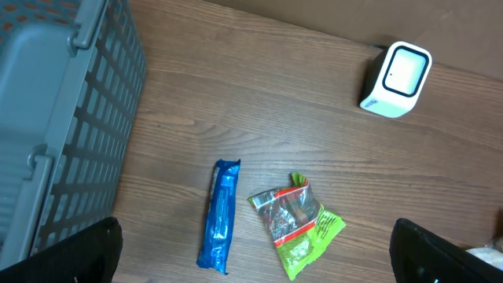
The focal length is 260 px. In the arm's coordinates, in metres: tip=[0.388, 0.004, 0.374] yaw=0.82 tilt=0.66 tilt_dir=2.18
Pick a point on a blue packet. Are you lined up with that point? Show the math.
Blue packet: at (214, 254)
Going straight down, the gripper lands at: (218, 198)
Gap right in the image ~ -0.004 m
Gap up in the image ~ -0.088 m
Image right, in the arm's axes = (cos(yaw), sin(yaw)) = (cos(0.82), sin(0.82)) = (0.682, 0.731)
Image up, in the arm's axes = (-sin(yaw), cos(yaw)) = (-0.731, 0.682)
Move = gap right * image right + gap up * image up = -0.004 * (0.682, 0.731) + (-0.088) * (-0.731, 0.682) = (0.062, -0.063) m
Goal = tip + move = (0.388, 0.004) + (0.062, -0.063) = (0.450, -0.059) m
Distance to move = sqrt(0.062**2 + (-0.063)**2) = 0.088 m
Lined up (within 0.02 m)? 0.088 >= 0.02, so no
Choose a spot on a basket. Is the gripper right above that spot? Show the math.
Basket: at (72, 55)
Going straight down, the gripper lands at: (218, 198)
Gap right in the image ~ -0.131 m
Gap up in the image ~ 0.121 m
Image right, in the arm's axes = (cos(yaw), sin(yaw)) = (cos(0.82), sin(0.82)) = (0.682, 0.731)
Image up, in the arm's axes = (-sin(yaw), cos(yaw)) = (-0.731, 0.682)
Move = gap right * image right + gap up * image up = -0.131 * (0.682, 0.731) + 0.121 * (-0.731, 0.682) = (-0.178, -0.013) m
Goal = tip + move = (0.388, 0.004) + (-0.178, -0.013) = (0.210, -0.009) m
Distance to move = sqrt((-0.178)**2 + (-0.013)**2) = 0.178 m
Lined up (within 0.02 m)? 0.178 >= 0.02, so no
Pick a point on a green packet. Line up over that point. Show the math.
Green packet: at (302, 226)
Going straight down, the gripper lands at: (218, 198)
Gap right in the image ~ 0.146 m
Gap up in the image ~ -0.046 m
Image right, in the arm's axes = (cos(yaw), sin(yaw)) = (cos(0.82), sin(0.82)) = (0.682, 0.731)
Image up, in the arm's axes = (-sin(yaw), cos(yaw)) = (-0.731, 0.682)
Move = gap right * image right + gap up * image up = 0.146 * (0.682, 0.731) + (-0.046) * (-0.731, 0.682) = (0.133, 0.075) m
Goal = tip + move = (0.388, 0.004) + (0.133, 0.075) = (0.521, 0.079) m
Distance to move = sqrt(0.133**2 + 0.075**2) = 0.153 m
Lined up to begin with (within 0.02 m)? 0.153 >= 0.02, so no
